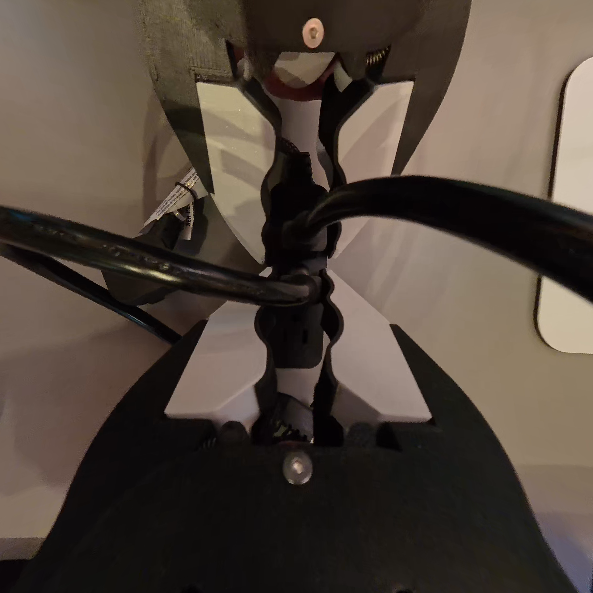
Find the distance between the white rounded board seen at (577, 142) and the camera. Round it. -> ~19 centimeters
Could you check which is nearer to the camera, the surface at (272, 383) or the narrow black power strip seen at (293, 340)? -> the surface at (272, 383)
what's the real distance the white rounded board seen at (577, 142) to the narrow black power strip seen at (293, 340)
Round it. -> ~27 centimeters
how far apart the surface at (566, 174) and the surface at (272, 383)
Round it. -> ~27 centimeters
Give the depth of the surface at (278, 333) relative to the camera. Round it. -> ~15 centimeters
